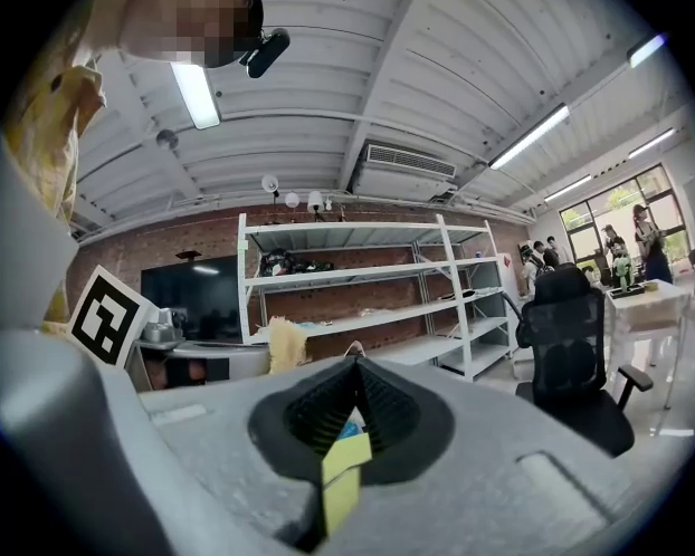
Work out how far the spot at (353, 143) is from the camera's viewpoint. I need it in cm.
about 143.6 cm
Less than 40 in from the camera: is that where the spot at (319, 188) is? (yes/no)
no
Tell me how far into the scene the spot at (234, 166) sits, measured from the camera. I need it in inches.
about 63.4 in
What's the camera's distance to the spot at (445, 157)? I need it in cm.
about 186.8 cm
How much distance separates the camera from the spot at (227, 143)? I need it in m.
about 1.282 m
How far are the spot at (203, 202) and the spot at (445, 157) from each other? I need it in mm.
about 3300 mm
